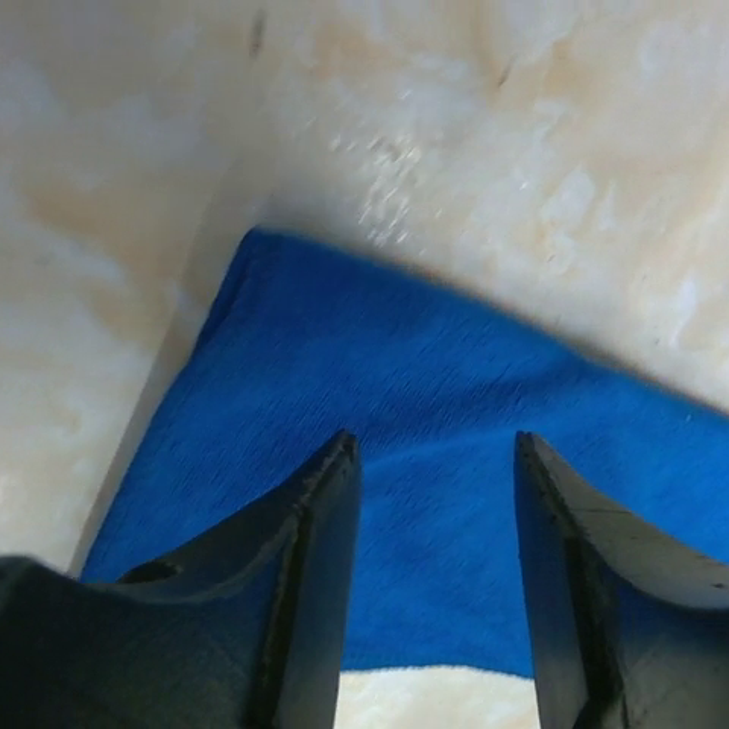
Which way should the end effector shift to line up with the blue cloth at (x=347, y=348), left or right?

Should be left.

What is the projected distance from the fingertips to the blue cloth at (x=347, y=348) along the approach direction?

About 1.2 inches, forward only.

